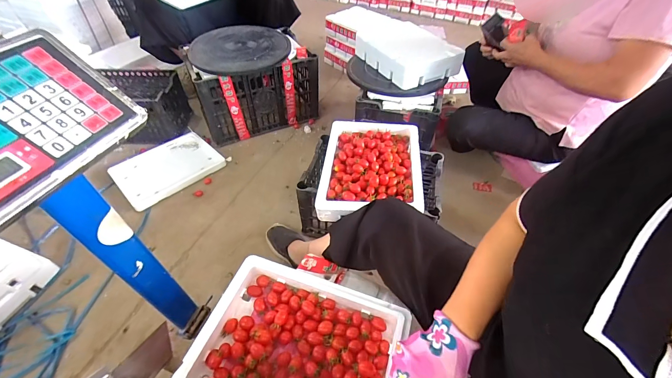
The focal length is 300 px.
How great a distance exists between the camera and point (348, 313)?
57.8 centimetres

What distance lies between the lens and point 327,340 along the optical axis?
54.9 centimetres

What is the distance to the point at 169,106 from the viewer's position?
1.215 metres

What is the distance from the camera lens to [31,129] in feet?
1.047

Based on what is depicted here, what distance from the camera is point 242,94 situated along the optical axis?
1144mm

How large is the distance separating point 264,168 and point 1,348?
82.4cm

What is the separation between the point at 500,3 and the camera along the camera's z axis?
2.005 metres

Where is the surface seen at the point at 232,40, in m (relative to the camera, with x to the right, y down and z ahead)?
(-0.387, -0.553, 1.125)

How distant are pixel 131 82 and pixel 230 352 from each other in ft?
3.873

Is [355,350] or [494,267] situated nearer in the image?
[494,267]

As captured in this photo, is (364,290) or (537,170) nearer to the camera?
(364,290)

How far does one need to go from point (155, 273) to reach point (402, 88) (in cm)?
89.0

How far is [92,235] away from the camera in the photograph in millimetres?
430

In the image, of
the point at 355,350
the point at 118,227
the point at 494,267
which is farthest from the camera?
the point at 355,350

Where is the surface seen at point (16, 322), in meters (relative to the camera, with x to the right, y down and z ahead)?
(-0.819, 0.343, 0.772)

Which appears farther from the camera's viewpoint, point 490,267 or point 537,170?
point 537,170

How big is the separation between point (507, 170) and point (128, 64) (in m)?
1.712

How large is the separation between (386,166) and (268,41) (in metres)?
0.717

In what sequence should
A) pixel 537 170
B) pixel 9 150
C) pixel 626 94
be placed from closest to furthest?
pixel 9 150 < pixel 626 94 < pixel 537 170

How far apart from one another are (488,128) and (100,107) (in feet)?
3.190

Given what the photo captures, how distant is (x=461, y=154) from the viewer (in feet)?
4.107

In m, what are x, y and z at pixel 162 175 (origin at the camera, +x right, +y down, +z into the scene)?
(-0.638, -0.050, 1.109)

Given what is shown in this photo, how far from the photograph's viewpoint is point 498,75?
3.554 ft
